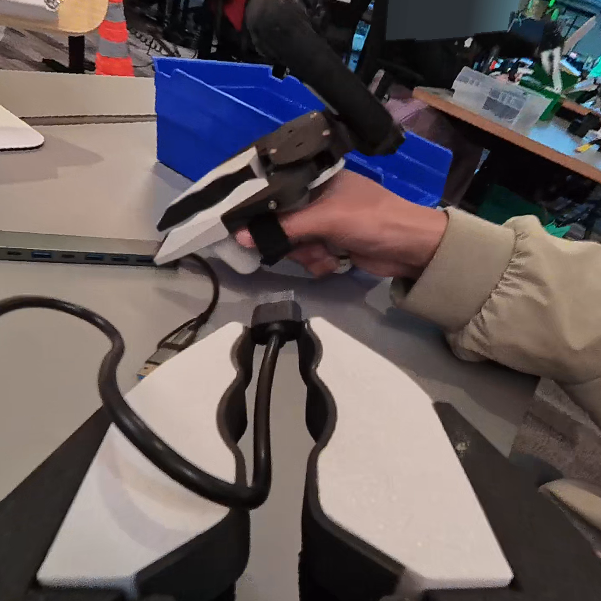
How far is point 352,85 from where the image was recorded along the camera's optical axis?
1.024 ft

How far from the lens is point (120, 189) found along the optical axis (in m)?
0.464

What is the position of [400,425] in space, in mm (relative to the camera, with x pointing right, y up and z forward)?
(19, -25, 87)

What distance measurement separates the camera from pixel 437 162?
582 millimetres

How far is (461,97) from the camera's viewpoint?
1.853 m

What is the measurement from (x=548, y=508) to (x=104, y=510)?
70mm

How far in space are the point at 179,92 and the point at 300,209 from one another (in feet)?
0.796

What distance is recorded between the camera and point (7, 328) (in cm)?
27.0

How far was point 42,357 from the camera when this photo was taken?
25.9 cm

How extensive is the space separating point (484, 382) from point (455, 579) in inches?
13.90

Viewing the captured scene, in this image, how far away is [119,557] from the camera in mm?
59

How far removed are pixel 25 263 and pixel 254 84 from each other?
1.412ft

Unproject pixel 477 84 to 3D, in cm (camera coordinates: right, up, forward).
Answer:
(62.9, 75.7, 181.0)

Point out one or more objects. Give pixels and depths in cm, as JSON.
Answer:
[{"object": "black plug", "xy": [273, 312], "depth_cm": 13.2}, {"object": "blue bin", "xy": [239, 112], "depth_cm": 45.9}]

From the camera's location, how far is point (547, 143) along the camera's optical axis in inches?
65.70
